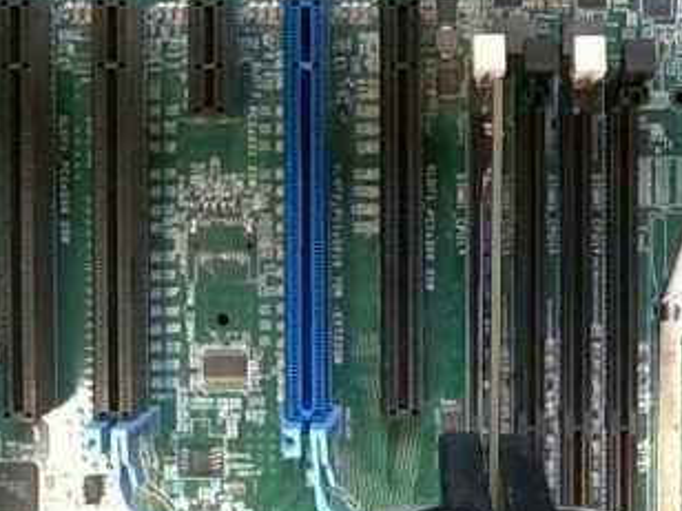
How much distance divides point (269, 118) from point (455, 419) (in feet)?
0.258

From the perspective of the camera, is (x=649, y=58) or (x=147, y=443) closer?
(x=649, y=58)

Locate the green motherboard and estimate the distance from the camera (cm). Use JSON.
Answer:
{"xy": [224, 209], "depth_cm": 19.6}

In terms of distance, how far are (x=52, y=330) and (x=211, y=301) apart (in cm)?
3.5

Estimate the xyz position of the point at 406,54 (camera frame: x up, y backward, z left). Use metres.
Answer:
(0.043, -0.183, -0.014)

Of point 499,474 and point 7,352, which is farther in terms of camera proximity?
point 7,352

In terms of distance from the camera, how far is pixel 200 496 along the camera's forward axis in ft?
0.659

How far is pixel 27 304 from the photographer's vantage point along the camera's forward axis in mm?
190

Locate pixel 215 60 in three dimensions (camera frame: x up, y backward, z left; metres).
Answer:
(0.041, -0.184, 0.026)

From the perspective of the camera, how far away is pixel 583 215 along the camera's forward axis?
0.615 feet

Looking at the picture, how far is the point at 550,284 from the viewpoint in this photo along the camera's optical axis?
190mm

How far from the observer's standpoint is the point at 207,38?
184 millimetres

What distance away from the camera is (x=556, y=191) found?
18.8 cm

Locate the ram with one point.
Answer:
(490, 275)

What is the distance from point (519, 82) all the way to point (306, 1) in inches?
1.91

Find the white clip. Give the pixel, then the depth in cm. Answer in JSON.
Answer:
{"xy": [486, 54], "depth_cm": 17.1}

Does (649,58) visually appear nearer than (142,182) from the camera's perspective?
Yes

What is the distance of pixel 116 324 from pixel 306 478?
0.052 m

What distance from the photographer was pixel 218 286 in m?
0.197

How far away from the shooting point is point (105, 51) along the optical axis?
184 millimetres
